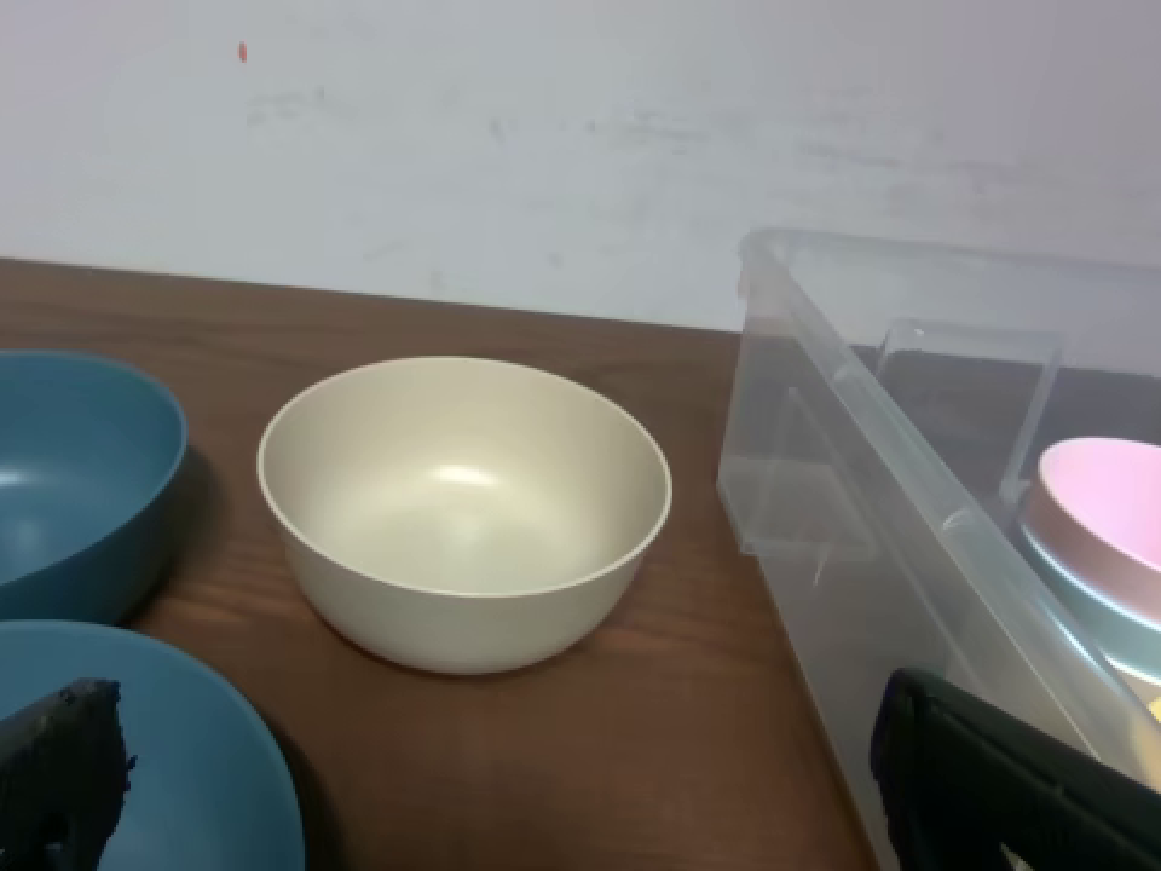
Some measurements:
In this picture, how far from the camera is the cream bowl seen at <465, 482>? 40.0 centimeters.
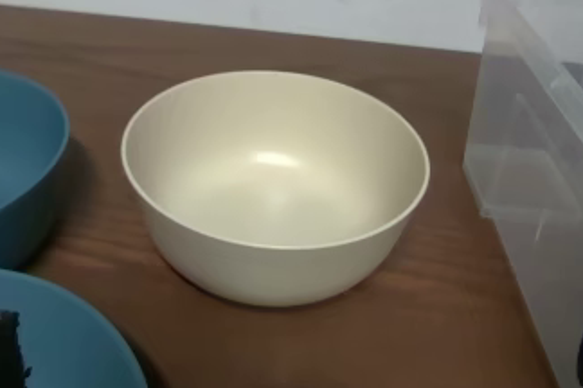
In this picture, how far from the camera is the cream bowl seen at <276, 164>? 39.9 centimeters.
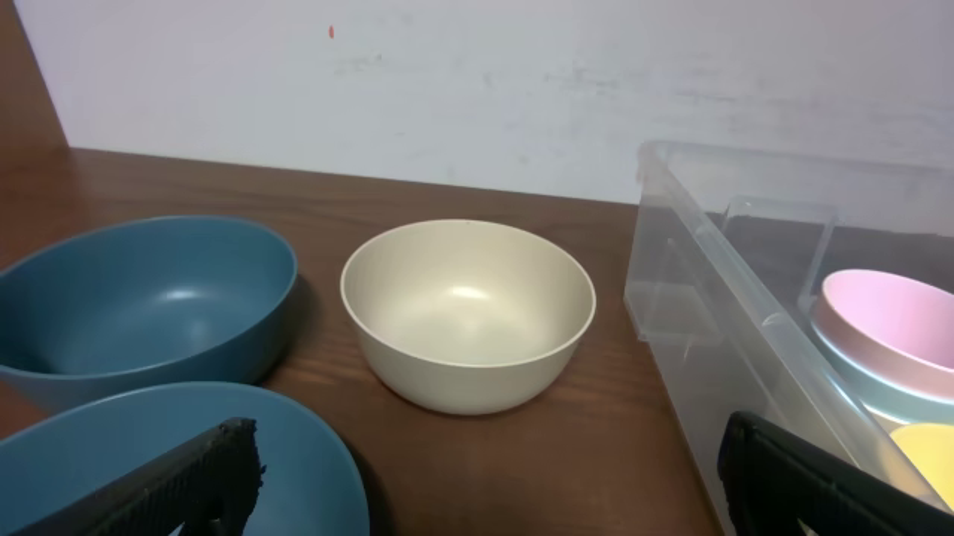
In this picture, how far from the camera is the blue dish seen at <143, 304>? 35.7 centimeters.
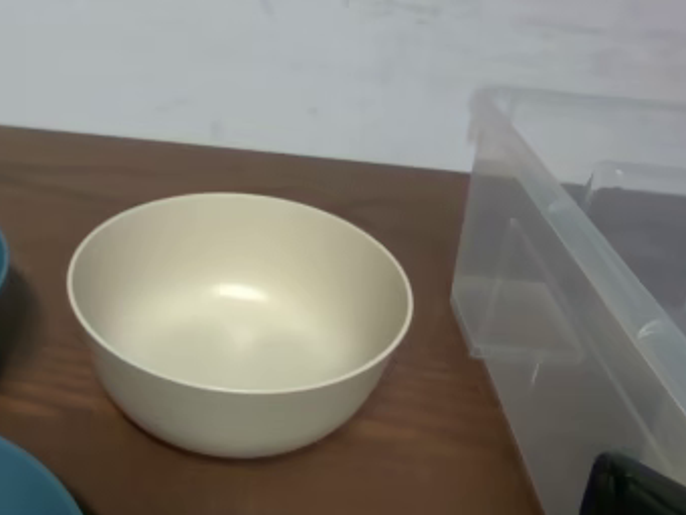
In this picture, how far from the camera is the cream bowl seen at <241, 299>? 39.9 centimeters.
